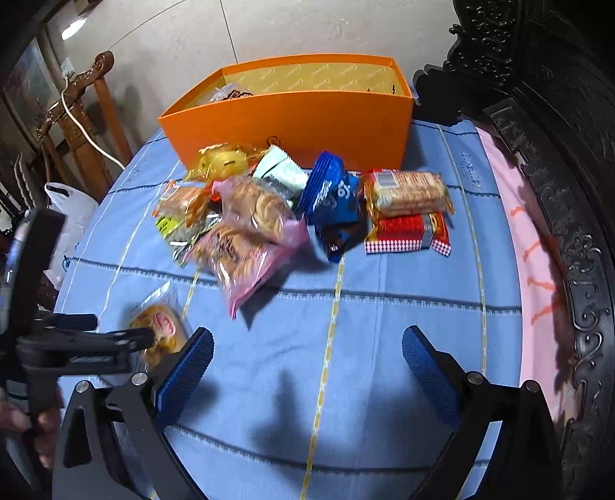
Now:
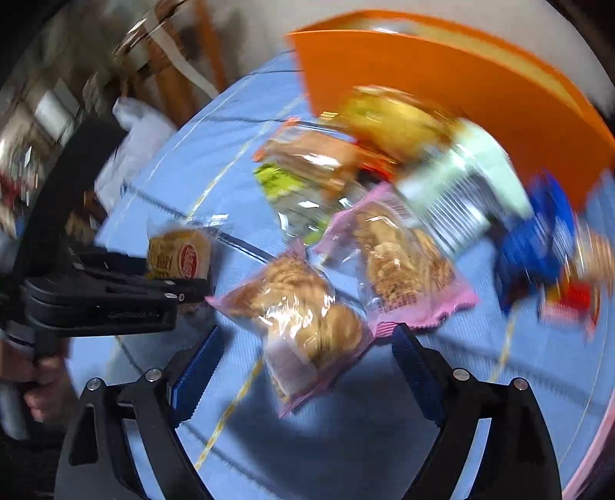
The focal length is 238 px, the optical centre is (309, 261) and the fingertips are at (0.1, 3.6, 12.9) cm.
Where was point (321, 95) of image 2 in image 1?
[188, 157]
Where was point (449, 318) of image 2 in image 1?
[285, 276]
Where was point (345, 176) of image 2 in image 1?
[200, 209]
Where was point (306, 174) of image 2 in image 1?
[180, 216]
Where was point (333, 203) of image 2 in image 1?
[196, 228]
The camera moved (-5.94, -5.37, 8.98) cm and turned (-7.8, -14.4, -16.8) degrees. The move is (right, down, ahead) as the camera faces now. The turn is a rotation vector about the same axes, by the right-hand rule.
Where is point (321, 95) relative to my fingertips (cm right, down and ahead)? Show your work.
In image 1: (188, 157)
Lens distortion: too large to triangulate
Depth by eye ≈ 22.0 cm
Right of the camera ≈ 1.3 cm
Down from the camera ≈ -18.7 cm
Offset = (right, down, depth) - fingertips = (1.3, -18.7, 22.0) - (0.1, 3.6, 12.9) = (1.2, -22.3, 9.1) cm
Between the fingers? no
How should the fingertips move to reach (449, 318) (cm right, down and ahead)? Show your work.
In image 1: (285, 276)
Lens distortion: too large to triangulate
Depth by eye ≈ 13.5 cm
Right of the camera ≈ 9.3 cm
Down from the camera ≈ 3.8 cm
Offset = (right, down, depth) - fingertips = (9.3, 3.8, 13.5) - (0.1, 3.6, 12.9) = (9.2, 0.2, 0.6) cm
Between the fingers? no
